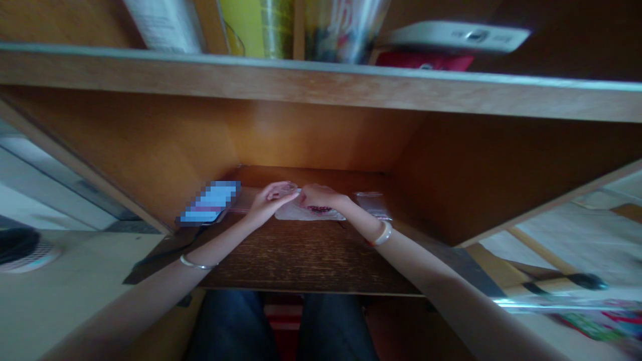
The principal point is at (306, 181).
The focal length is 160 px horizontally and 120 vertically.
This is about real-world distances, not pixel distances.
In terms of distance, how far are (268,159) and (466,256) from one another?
0.595 m

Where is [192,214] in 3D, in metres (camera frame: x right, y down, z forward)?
(-0.240, 0.093, 0.338)

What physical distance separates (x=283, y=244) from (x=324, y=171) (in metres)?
0.378

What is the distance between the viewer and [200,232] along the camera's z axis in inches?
12.34

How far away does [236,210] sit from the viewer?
379 millimetres

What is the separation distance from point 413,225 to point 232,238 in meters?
0.390

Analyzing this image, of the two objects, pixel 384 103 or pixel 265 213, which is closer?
pixel 384 103

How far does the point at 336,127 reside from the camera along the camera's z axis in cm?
46.5

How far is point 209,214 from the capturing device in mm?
331

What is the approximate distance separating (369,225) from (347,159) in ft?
1.140

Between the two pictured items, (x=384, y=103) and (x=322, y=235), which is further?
(x=322, y=235)

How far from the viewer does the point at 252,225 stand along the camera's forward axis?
297mm

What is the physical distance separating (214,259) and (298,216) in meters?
0.186

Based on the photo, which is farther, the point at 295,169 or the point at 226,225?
the point at 295,169

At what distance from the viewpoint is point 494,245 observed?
0.415 m

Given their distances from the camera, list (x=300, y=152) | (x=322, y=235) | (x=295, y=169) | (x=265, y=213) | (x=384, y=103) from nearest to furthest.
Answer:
(x=384, y=103) → (x=265, y=213) → (x=322, y=235) → (x=300, y=152) → (x=295, y=169)

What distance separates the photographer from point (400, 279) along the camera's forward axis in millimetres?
271

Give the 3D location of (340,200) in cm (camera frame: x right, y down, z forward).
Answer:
(6.6, 4.7, 30.6)

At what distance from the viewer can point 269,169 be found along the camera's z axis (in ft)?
1.953

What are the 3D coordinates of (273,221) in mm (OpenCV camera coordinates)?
(-74, 121, 363)

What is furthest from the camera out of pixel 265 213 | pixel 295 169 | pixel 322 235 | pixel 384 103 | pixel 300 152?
pixel 295 169

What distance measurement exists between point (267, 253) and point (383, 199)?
0.325 m

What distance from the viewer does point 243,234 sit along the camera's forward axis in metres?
0.293
